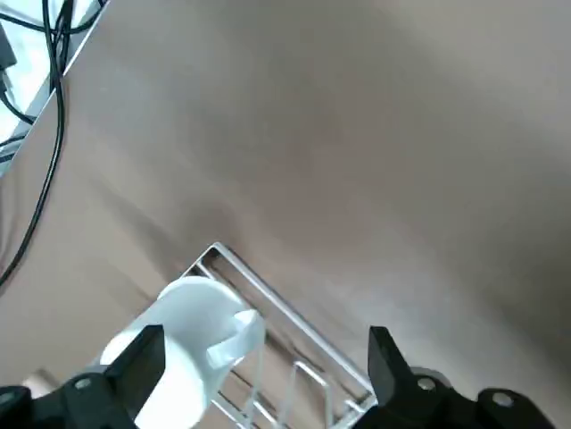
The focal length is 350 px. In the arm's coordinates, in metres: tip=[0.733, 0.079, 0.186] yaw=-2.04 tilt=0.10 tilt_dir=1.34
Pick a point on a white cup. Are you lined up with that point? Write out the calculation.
White cup: at (192, 343)
Where the gripper would land: (299, 243)
Error right in the picture ~ -0.046 m
Error up in the picture ~ -0.021 m
Picture right, in the arm's axes = (cos(yaw), sin(yaw)) = (cos(-2.04), sin(-2.04)) = (-0.452, -0.892)
Picture up, in the arm's axes = (-sin(yaw), cos(yaw)) = (0.892, -0.452)
Move = error right * picture right + error up * picture up = -0.046 * (-0.452, -0.892) + (-0.021) * (0.892, -0.452) = (0.002, 0.051) m
Target = tip + move = (0.733, 0.079) + (0.002, 0.051) = (0.735, 0.130) m
Distance to move = sqrt(0.002**2 + 0.051**2) = 0.051 m
Lined up (within 0.02 m)? 0.051 >= 0.02, so no
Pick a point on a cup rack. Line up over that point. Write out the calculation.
Cup rack: at (315, 374)
Where the gripper would land: (299, 243)
Error right in the picture ~ 0.017 m
Error up in the picture ~ -0.136 m
Picture right, in the arm's axes = (cos(yaw), sin(yaw)) = (cos(-2.04), sin(-2.04)) = (-0.452, -0.892)
Picture up, in the arm's axes = (-sin(yaw), cos(yaw)) = (0.892, -0.452)
Move = error right * picture right + error up * picture up = 0.017 * (-0.452, -0.892) + (-0.136) * (0.892, -0.452) = (-0.129, 0.046) m
Target = tip + move = (0.733, 0.079) + (-0.129, 0.046) = (0.604, 0.125) m
Distance to move = sqrt((-0.129)**2 + 0.046**2) = 0.137 m
Lined up already (within 0.02 m)? 0.137 >= 0.02, so no
